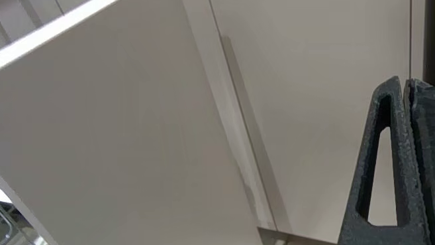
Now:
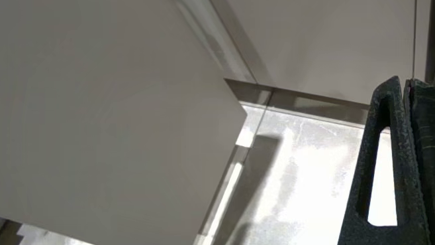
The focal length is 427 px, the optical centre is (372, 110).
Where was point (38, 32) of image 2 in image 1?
[157, 167]
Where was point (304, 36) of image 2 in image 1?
[323, 188]
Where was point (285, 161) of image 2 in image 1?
out of view
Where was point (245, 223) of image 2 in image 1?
out of view
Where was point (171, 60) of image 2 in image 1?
[222, 199]
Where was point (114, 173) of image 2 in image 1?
out of view
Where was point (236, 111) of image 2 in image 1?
out of view
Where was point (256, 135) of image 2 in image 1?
out of view
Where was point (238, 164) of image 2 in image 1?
out of view
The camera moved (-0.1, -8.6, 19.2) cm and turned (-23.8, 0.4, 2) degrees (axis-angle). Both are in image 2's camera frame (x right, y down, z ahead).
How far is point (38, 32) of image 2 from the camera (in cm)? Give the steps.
Match in image 1: (157, 167)
Lens distortion: small
With the camera's turn undone = (157, 167) rotated by (23.8, -0.4, -2) degrees = (146, -6)
Shift in x = 146 - 38 = 108 px
Pixels from centre = 146 - 372 = -226 px
Depth = (focal length · move right - pixels from centre · move ahead) / shift = (427 · (-0.1) - (-226) · 19.2) / 108 = (-42.7 - (-4339.2)) / 108 = 4296.5 / 108 = 39.8 cm
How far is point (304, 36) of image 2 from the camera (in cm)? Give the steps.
Match in image 1: (323, 188)
Lens distortion: small
With the camera's turn undone = (323, 188) rotated by (23.8, -0.4, -2) degrees = (319, 10)
Shift in y = 10 - 36 = -26 px
Pixels from centre = 10 - 110 = -100 px
Depth = (focal length · move down - pixels from centre · move ahead) / shift = (427 · (-8.6) - (-100) · 19.2) / (-26) = (-3672.2 - (-1920)) / (-26) = -1752.2 / (-26) = 67.4 cm
